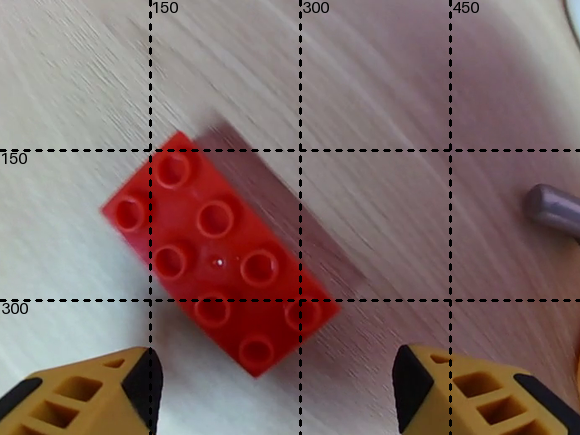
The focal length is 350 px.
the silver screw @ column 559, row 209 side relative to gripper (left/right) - Right.
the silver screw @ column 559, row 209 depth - 0.096 m.
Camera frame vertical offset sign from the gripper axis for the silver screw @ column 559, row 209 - Up.
